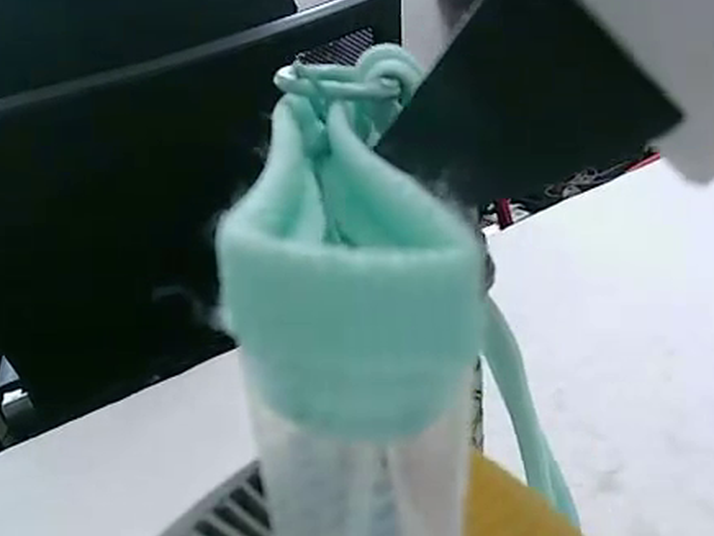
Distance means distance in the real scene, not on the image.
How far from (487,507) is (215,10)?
777 millimetres

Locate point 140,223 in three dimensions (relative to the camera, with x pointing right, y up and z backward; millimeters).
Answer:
(-186, 37, -649)

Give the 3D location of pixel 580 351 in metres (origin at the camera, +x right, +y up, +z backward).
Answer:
(0.131, -0.049, -0.427)

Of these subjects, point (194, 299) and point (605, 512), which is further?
point (194, 299)

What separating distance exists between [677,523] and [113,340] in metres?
0.55

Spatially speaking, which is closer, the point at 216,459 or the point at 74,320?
the point at 216,459

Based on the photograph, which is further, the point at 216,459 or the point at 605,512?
the point at 216,459

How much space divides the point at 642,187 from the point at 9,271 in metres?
0.53

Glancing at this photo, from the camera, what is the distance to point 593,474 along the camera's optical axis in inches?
13.20

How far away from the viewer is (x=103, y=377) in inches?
29.05

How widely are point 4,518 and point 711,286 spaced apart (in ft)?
1.48

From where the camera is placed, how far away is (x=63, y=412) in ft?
2.49

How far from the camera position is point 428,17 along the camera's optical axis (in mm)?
2657

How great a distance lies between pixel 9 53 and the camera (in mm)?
730

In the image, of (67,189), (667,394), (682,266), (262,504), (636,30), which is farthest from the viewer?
(67,189)

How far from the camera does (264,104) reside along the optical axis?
0.64 meters

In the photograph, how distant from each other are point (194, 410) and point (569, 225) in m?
0.32

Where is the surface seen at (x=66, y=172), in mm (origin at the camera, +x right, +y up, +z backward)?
(-224, 73, -590)

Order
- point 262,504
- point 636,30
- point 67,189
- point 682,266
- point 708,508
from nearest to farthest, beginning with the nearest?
1. point 636,30
2. point 262,504
3. point 708,508
4. point 682,266
5. point 67,189

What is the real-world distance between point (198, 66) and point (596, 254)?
332 mm

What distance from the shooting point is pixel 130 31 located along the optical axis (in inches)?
30.69

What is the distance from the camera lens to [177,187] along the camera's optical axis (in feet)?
2.12

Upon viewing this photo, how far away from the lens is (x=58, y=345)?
70.4cm
